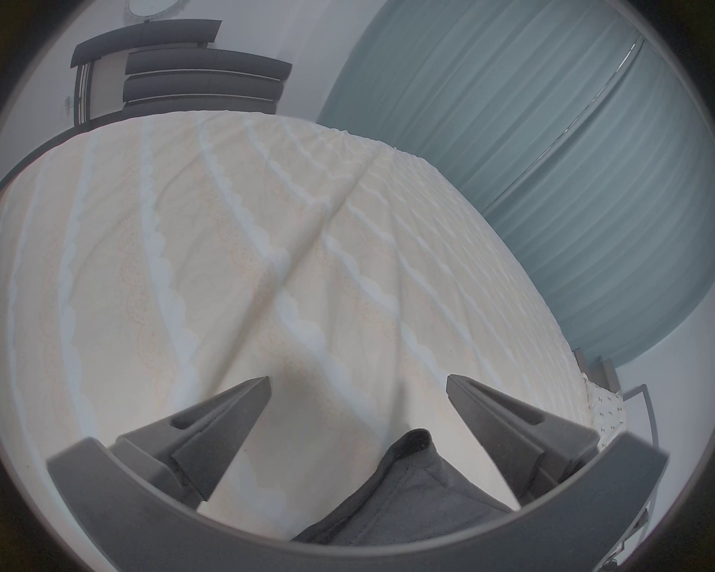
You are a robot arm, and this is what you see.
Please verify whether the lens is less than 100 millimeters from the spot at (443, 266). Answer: no
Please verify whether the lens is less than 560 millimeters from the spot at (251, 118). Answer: yes
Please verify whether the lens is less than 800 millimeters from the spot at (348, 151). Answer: yes
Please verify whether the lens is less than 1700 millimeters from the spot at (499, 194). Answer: yes
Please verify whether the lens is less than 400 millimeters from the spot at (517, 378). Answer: yes
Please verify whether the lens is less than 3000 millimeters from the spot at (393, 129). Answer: yes
